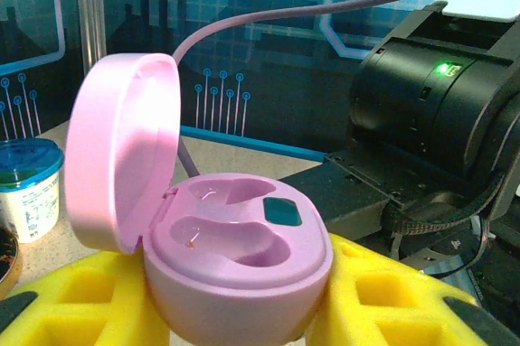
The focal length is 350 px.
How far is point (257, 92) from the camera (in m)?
0.748
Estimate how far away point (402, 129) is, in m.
0.168
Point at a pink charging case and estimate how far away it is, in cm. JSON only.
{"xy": [235, 244], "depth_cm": 7.3}
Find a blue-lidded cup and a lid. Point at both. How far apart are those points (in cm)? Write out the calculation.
Blue-lidded cup: at (18, 170), depth ≈ 40.3 cm
Lid: at (108, 134), depth ≈ 5.4 cm
Offset across the image ≈ 23.3 cm
Depth offset = 40.3 − 5.4 = 34.9 cm
Straight-line distance = √(offset across the image² + depth offset²) = √(23.3² + 34.9²) = 42.0 cm
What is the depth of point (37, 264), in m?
0.409
